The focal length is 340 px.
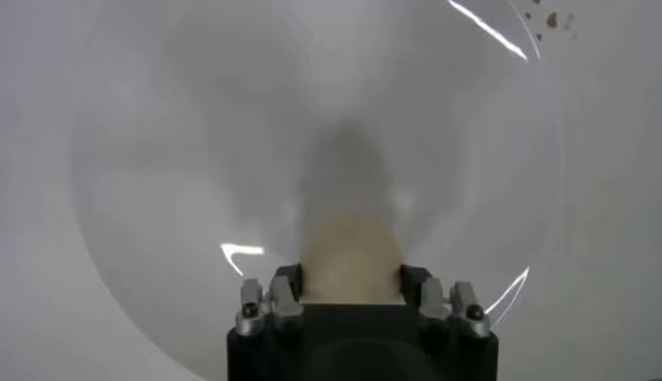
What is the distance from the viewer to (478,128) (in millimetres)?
243

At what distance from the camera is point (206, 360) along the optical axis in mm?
233

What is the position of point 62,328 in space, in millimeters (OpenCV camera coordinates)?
(-184, 92, 226)

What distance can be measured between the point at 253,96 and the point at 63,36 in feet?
0.41

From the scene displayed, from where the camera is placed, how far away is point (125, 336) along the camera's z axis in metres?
0.23

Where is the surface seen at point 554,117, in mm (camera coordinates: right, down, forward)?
(164, -55, 250)

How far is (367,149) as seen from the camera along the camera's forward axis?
0.778 ft

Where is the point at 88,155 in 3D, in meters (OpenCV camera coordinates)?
(-0.162, -0.024, 0.221)

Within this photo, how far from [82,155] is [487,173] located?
0.28 m

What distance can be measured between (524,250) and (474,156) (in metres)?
0.08

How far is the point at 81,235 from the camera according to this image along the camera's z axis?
22.3 centimetres

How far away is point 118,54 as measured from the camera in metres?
0.22

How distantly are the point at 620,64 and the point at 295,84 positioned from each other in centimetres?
24.5

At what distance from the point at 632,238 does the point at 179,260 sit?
339mm

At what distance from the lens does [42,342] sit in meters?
0.23

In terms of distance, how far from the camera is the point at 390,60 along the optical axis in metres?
0.23

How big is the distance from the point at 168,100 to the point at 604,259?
0.34m

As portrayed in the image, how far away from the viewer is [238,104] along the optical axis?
226 millimetres
